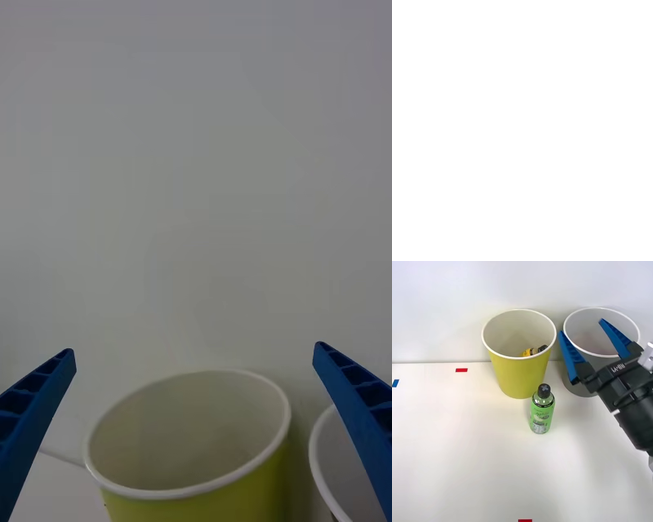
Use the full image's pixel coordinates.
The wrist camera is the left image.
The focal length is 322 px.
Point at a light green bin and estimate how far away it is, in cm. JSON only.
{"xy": [188, 489], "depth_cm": 22.7}
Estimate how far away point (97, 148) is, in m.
0.452
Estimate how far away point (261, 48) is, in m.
0.325
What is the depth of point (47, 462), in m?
0.615
